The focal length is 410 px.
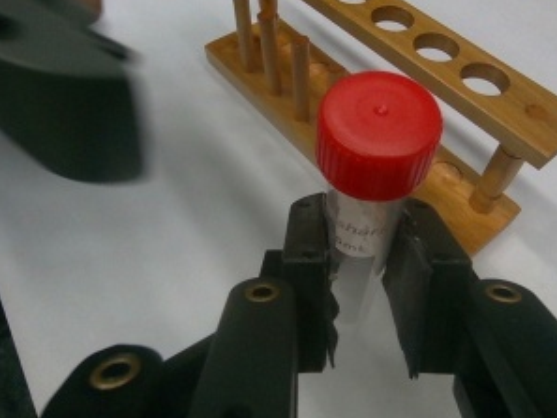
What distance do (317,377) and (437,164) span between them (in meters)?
0.14

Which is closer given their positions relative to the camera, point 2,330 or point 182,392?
point 182,392

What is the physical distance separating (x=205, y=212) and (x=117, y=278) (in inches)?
2.36

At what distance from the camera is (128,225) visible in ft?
0.81

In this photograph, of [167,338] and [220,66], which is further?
[220,66]

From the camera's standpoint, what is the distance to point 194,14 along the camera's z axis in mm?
365

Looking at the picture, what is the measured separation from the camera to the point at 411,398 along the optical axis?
0.615ft

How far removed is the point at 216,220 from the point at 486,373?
196 millimetres

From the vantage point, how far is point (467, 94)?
17.5 cm

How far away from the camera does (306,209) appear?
9.5cm

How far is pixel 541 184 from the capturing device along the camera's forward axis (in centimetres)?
24.8

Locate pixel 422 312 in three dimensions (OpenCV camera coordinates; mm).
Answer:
(27, 19, 74)

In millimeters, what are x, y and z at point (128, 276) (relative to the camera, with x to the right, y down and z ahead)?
(-81, 37, 230)

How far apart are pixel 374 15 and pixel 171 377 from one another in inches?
8.21

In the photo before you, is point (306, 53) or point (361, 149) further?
point (306, 53)

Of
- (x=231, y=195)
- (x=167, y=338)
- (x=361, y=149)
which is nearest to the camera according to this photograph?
(x=361, y=149)

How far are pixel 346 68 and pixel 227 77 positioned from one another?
92 mm

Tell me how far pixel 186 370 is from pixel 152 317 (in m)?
0.16

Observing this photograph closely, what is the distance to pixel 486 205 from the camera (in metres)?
0.21

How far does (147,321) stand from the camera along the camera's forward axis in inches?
8.48

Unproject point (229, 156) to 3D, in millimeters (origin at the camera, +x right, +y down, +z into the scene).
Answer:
(-31, -35, 274)

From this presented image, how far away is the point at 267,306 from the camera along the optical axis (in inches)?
2.65

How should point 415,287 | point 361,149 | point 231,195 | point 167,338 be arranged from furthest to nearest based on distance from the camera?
point 231,195 > point 167,338 > point 415,287 > point 361,149
